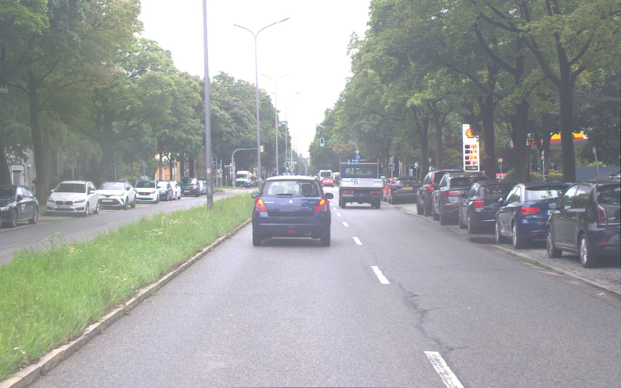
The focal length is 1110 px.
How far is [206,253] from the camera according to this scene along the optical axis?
20.0 meters

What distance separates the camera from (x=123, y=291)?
1198 cm

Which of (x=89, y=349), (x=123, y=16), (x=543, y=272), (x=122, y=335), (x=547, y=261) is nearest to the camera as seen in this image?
(x=89, y=349)

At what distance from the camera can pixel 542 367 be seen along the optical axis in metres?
9.04

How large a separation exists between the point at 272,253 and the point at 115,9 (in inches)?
1148

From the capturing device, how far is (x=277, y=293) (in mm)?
14296

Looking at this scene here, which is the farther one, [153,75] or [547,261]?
[153,75]

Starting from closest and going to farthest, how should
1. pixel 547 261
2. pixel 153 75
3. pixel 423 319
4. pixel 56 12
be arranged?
pixel 423 319 < pixel 547 261 < pixel 56 12 < pixel 153 75

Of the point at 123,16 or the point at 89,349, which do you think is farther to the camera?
the point at 123,16

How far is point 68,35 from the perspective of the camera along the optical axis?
41910 mm

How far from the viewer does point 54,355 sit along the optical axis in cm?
871

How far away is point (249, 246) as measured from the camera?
2359 centimetres

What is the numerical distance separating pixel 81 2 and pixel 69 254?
25699 mm

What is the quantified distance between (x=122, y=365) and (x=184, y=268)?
314 inches

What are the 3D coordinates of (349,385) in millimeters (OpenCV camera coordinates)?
(300, 1405, 8008)

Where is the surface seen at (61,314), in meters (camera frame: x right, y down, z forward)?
(-2.12, 1.06, 9.52)

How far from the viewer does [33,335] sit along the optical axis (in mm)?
8405

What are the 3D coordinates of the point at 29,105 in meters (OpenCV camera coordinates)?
(-15.89, -4.76, 63.17)

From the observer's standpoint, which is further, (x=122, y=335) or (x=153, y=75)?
(x=153, y=75)

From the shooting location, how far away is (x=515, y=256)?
21655 mm

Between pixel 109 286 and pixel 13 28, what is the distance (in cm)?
2868

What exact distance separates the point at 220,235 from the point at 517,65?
23.4 metres

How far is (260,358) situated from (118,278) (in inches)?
116
